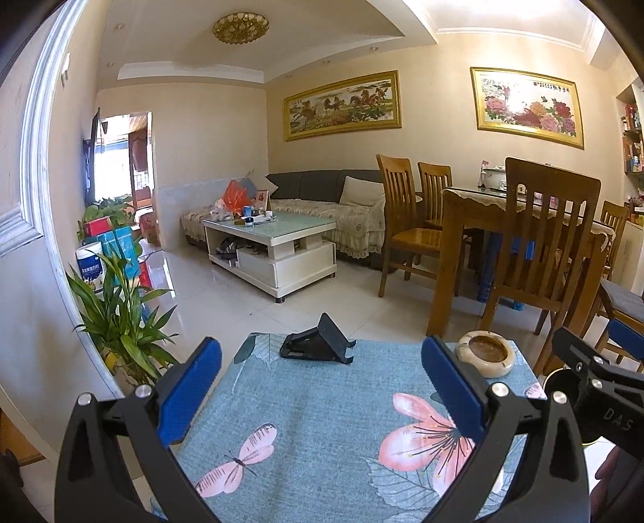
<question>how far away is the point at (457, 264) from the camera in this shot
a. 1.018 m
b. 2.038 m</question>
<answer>a.</answer>
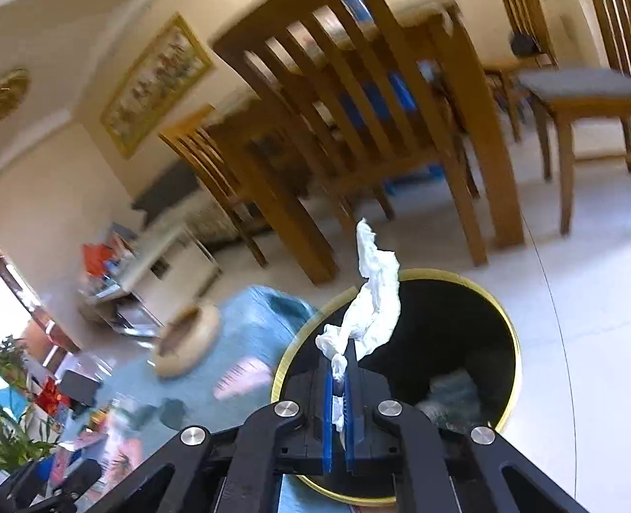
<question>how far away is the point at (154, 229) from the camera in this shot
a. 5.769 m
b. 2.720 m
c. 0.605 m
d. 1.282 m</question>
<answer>b.</answer>
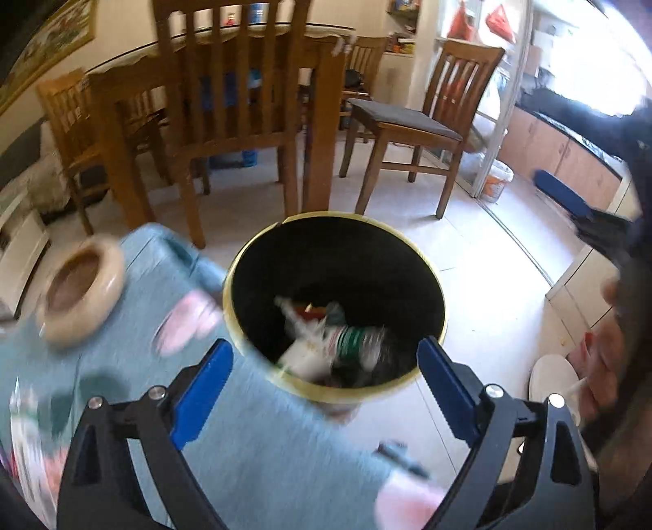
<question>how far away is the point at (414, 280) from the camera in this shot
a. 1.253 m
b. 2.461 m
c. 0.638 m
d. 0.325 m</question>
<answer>d.</answer>
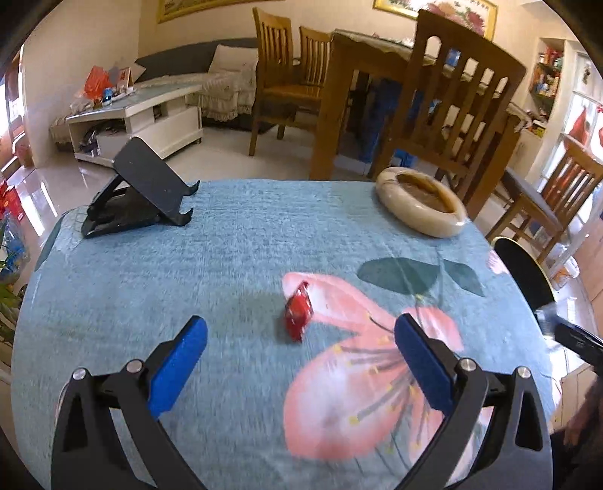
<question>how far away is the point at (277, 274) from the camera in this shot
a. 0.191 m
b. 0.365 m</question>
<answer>a.</answer>
